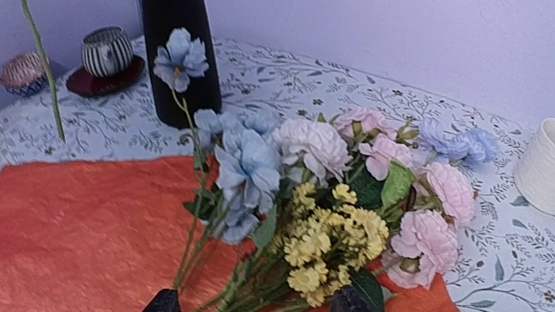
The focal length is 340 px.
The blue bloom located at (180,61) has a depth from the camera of 376 mm.
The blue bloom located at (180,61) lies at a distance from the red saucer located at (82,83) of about 312 mm.
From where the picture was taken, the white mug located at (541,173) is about 298 mm away.
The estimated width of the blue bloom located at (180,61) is 54 mm.
